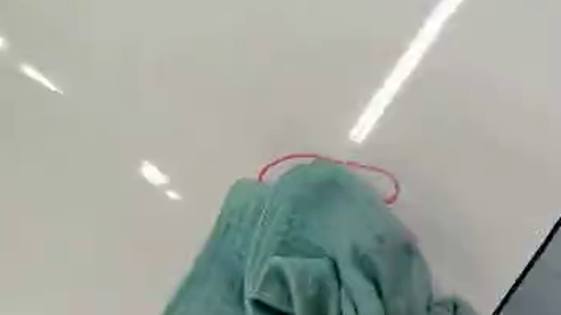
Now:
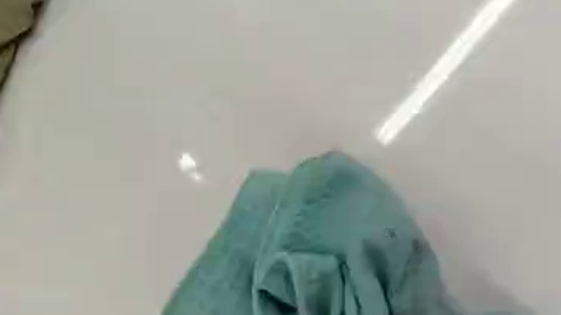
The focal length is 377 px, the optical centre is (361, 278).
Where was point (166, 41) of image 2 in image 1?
[62, 53]
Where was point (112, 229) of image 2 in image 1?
[26, 230]
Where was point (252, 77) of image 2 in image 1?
[138, 76]
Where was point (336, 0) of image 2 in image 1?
out of view
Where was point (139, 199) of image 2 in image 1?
[47, 199]
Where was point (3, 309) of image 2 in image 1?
out of view
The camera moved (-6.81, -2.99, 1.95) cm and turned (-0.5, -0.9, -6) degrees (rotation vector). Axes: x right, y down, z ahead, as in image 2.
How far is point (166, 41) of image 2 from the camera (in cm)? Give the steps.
In image 1: (62, 53)
Lens distortion: too large to triangulate
Depth by eye ~ 27.0 cm
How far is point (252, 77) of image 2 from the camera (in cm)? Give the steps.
In image 1: (138, 76)
Lens distortion: small
Without the rotation = (138, 76) rotated by (0.5, 0.9, 6) degrees = (167, 52)
Parallax in x = 167 - 252 = -85 px
Pixels from centre = 167 - 361 = -194 px
Depth = (focal length * move right - pixels from centre * move ahead) / parallax = (377 * (-6.81) - (-194) * 1.95) / (-85) = (-2567.37 - (-378.3)) / (-85) = -2189.07 / (-85) = 25.8 cm
